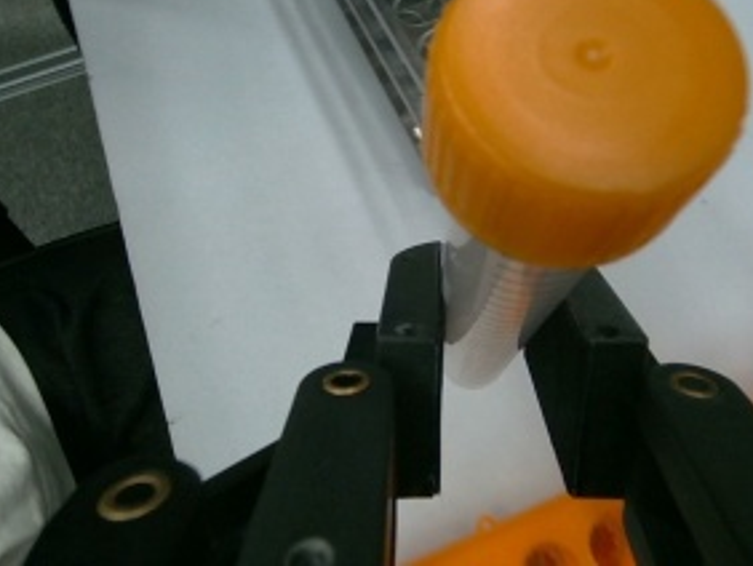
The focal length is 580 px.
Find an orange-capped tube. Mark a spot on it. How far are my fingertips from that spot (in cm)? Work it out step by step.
Where the fingertips would meet: at (472, 279), depth ≈ 11.2 cm
Orange-capped tube: at (586, 100), depth ≈ 4.0 cm
Forward = object depth - fingertip depth = 4.0 - 11.2 = -7.2 cm
Right of the fingertips ≈ 0.2 cm
Down from the fingertips ≈ -1.7 cm
Straight-line distance = sqrt(forward^2 + right^2 + down^2) = sqrt((-7.2)^2 + 0.2^2 + (-1.7)^2) = 7.4 cm
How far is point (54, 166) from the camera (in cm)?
109.6
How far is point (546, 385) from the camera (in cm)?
9.0
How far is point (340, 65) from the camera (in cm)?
31.3
